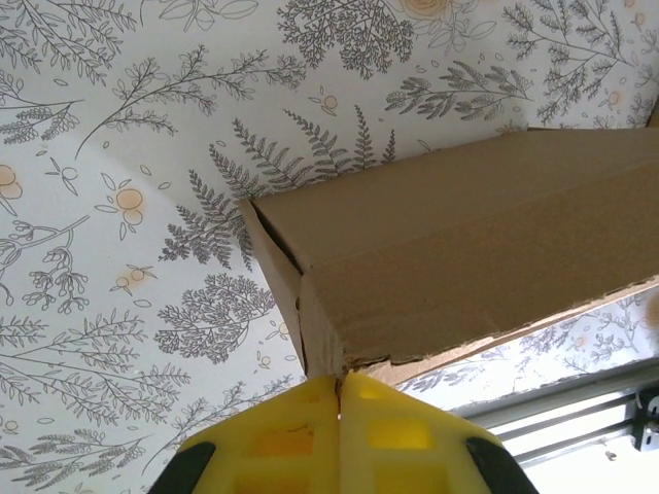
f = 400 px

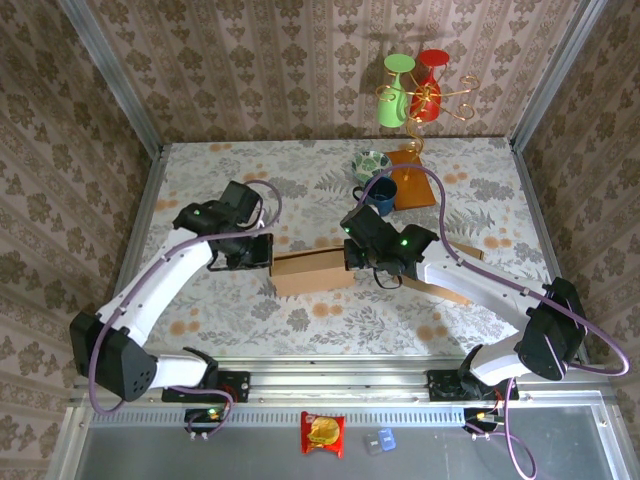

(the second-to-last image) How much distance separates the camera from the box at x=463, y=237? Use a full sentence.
From where the picture was taken, the box at x=463, y=237 is about 11.7 cm away.

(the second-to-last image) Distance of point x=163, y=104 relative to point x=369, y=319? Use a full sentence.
The vector from point x=369, y=319 to point x=163, y=104 has a length of 17.9 cm.

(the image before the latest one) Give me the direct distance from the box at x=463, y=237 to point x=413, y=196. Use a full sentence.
Between the box at x=463, y=237 and point x=413, y=196, the distance is 4.9 cm.

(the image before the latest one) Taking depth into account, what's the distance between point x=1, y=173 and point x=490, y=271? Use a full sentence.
The distance of point x=1, y=173 from point x=490, y=271 is about 23.0 cm.

